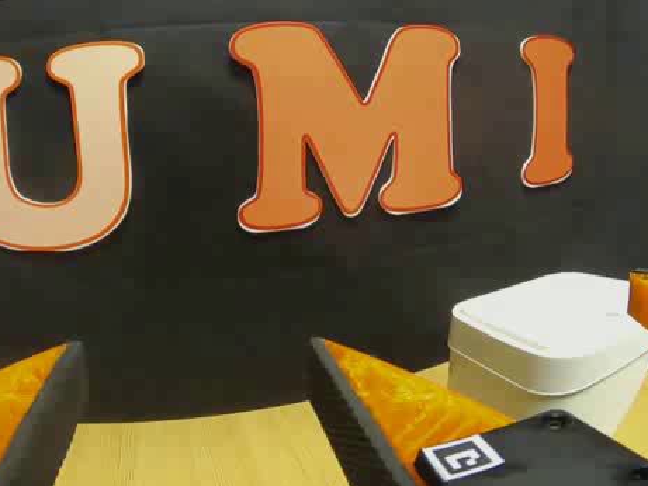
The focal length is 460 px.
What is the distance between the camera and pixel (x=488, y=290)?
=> ~71.0 cm
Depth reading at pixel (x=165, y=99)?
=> ~48.3 cm
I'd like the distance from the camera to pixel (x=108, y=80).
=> ~45.3 cm
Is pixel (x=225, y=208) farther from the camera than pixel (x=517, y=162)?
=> No
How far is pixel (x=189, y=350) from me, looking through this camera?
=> ~57.4 cm
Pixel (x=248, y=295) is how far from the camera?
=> ~58.0 cm
